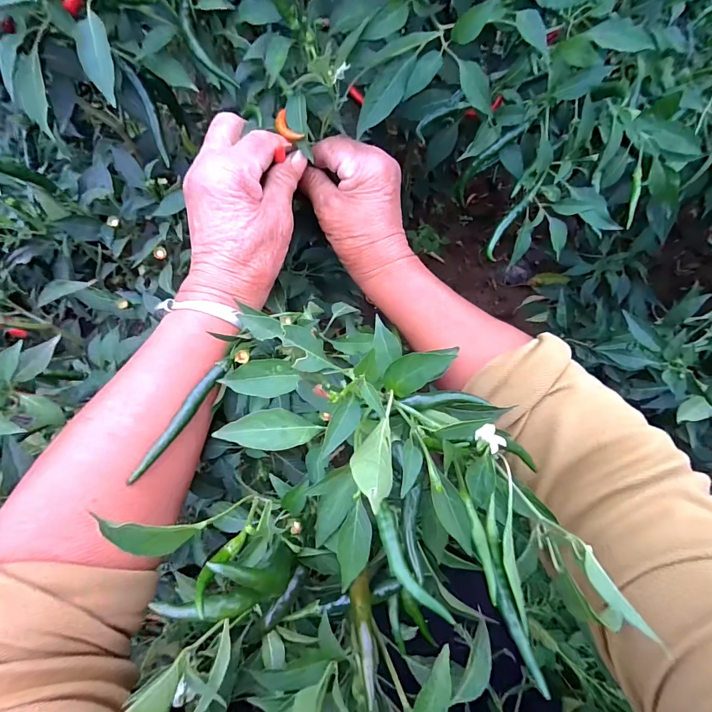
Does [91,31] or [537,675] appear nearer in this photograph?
[537,675]

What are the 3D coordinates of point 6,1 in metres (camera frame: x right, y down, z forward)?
(-0.198, -0.201, 0.225)

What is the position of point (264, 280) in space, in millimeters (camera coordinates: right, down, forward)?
(-61, -50, 263)

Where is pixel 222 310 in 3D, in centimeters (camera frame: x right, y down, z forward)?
(-8.4, -2.8, 24.9)

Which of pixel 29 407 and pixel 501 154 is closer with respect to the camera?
pixel 29 407

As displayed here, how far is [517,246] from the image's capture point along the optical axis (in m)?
0.36

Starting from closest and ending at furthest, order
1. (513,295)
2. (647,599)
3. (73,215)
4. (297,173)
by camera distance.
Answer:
(647,599), (297,173), (73,215), (513,295)

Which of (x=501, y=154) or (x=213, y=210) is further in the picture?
(x=501, y=154)

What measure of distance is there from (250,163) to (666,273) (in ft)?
3.28

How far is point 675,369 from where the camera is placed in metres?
0.33

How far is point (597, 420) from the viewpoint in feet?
0.77

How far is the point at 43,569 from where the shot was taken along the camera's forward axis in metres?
0.17

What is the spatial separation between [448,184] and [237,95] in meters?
0.63

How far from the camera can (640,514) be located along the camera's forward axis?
0.649 feet

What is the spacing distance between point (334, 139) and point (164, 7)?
0.15 metres

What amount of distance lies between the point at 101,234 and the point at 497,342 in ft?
1.06

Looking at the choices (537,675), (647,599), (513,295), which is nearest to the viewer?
(537,675)

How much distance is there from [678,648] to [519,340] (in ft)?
0.57

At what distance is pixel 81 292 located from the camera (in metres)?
0.31

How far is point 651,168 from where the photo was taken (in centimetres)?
32.9

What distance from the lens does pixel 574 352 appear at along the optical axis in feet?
1.56

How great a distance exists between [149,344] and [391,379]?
0.15 meters

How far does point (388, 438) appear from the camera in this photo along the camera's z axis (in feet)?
0.55
